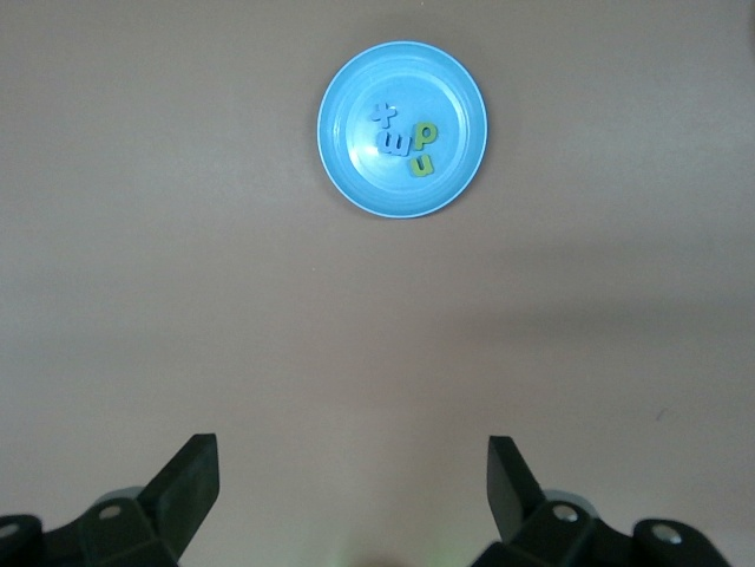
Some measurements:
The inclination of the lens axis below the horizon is 79 degrees.
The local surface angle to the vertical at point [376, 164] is 89 degrees.
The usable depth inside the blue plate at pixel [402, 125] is 18 millimeters.
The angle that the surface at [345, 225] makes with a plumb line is 90 degrees.
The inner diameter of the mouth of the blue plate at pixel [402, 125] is 187 millimeters.
